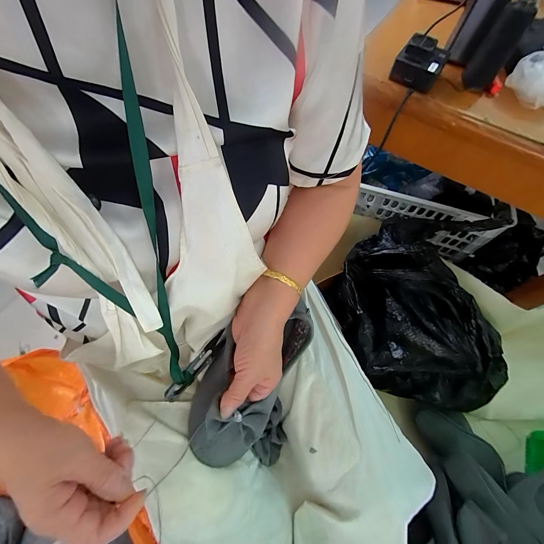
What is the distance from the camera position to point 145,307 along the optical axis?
0.796 feet

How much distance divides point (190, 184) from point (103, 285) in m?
0.10

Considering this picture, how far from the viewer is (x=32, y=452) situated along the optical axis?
0.22 metres

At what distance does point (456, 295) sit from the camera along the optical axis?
62.4cm

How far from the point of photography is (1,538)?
469mm

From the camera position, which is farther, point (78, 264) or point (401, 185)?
point (401, 185)

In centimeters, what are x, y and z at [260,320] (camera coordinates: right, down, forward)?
(-1.3, 5.2, 30.1)

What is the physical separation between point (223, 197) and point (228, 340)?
20.4 cm

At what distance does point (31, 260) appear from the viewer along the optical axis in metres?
0.19

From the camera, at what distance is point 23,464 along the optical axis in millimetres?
218

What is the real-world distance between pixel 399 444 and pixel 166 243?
14.80 inches

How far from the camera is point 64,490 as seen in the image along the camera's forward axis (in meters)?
0.22

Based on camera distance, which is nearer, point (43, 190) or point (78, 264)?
point (43, 190)

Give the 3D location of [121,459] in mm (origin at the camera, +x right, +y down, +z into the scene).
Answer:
(-142, 177, 264)

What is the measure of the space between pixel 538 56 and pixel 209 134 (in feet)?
2.00

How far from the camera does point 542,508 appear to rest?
0.58 metres

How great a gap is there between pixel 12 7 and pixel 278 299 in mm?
266

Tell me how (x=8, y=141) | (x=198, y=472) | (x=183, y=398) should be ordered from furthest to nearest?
(x=183, y=398) > (x=198, y=472) > (x=8, y=141)

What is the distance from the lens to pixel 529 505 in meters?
0.57

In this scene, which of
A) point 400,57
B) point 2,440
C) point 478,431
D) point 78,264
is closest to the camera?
point 78,264

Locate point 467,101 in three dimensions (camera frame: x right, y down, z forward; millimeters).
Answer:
(318, -278, 455)

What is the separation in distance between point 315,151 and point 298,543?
0.46 metres

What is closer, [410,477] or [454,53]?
[410,477]
